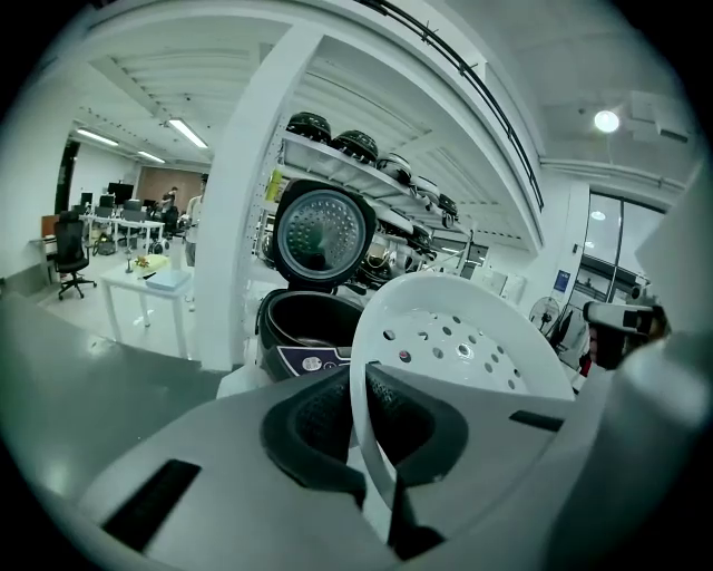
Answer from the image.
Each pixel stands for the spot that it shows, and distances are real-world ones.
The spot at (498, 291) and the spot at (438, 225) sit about 3.3 meters from each other.
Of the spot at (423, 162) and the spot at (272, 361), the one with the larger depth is the spot at (423, 162).
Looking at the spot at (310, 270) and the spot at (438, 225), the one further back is the spot at (438, 225).
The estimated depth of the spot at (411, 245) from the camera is 1.4 meters.
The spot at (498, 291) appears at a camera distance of 3.6 meters.
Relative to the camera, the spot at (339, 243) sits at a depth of 0.5 meters.
